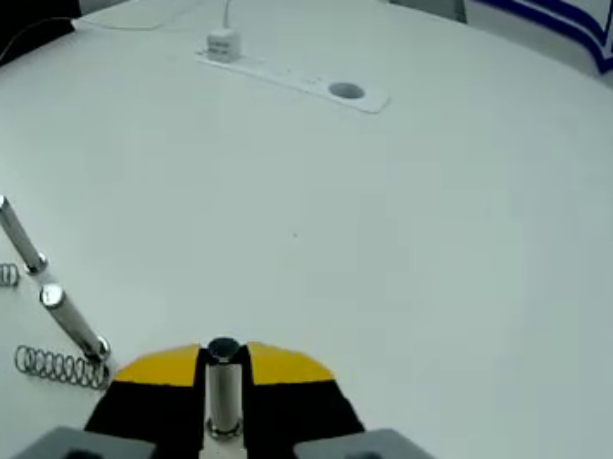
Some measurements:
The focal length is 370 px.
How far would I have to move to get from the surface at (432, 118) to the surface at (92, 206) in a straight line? 34 cm
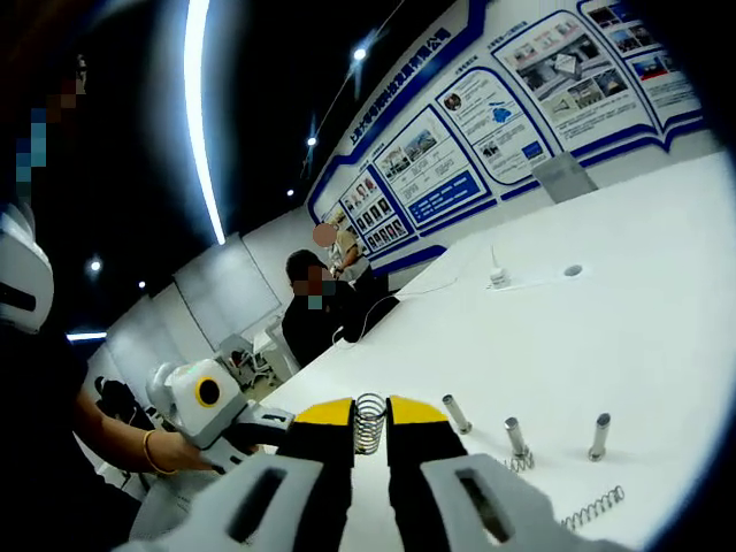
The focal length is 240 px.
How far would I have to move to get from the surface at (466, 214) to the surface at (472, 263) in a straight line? 190 cm
